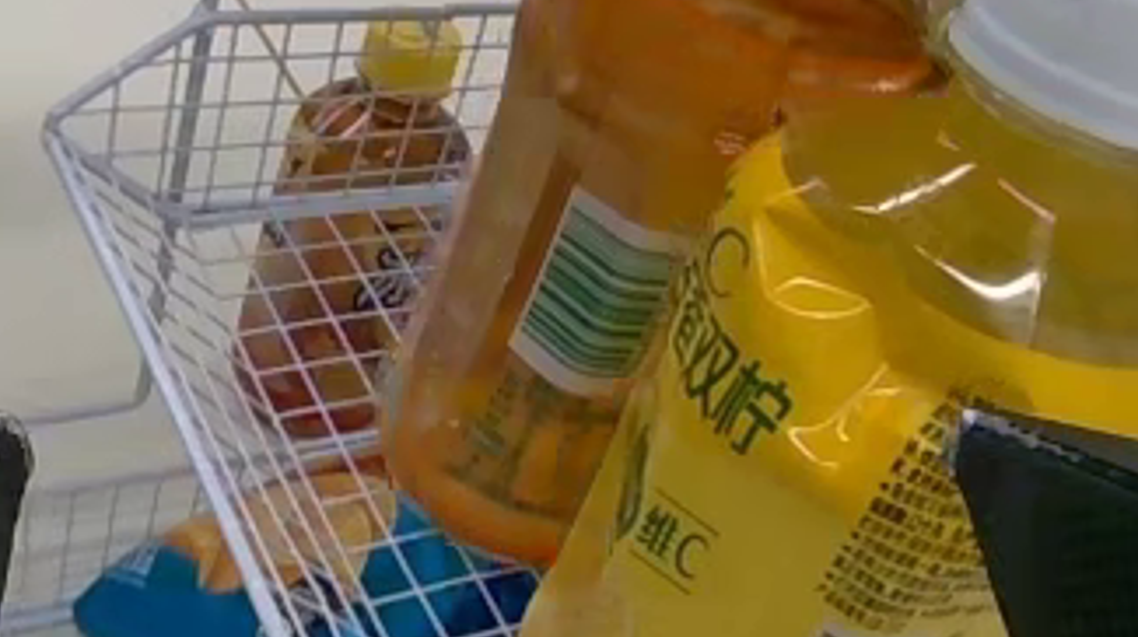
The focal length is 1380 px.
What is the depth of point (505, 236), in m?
0.233
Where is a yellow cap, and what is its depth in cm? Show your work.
Location: (407, 57)
Edge pixels: (362, 59), (460, 59)
Span in the image = 460 - 362 = 98 px
True span ~ 2.9 cm
Distance = focal length * true span / span in the image = 1380 * 2.9 / 98 = 40.8 cm
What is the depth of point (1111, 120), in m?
0.138
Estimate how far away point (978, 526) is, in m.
0.104
